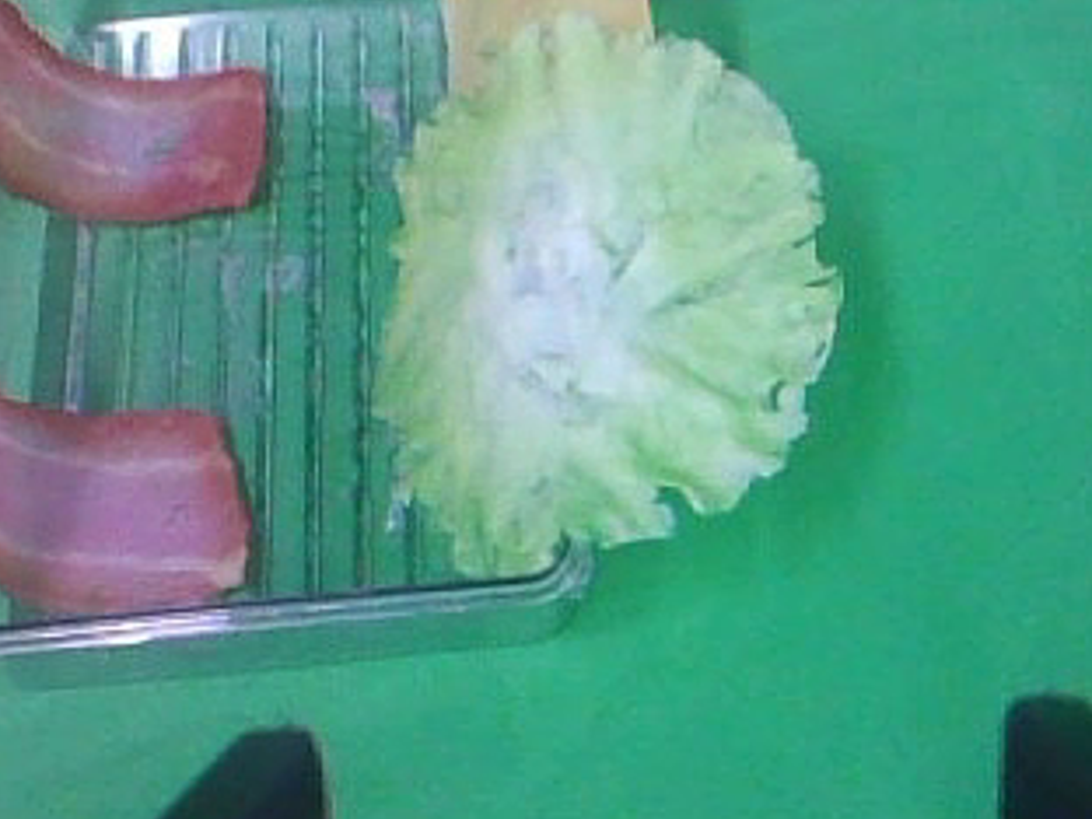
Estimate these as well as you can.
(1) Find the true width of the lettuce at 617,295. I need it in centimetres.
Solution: 9.4 cm
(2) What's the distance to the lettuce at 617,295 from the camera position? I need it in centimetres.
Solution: 33.5 cm
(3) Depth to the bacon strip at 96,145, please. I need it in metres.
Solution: 0.412 m
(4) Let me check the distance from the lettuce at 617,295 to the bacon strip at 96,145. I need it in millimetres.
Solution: 151 mm
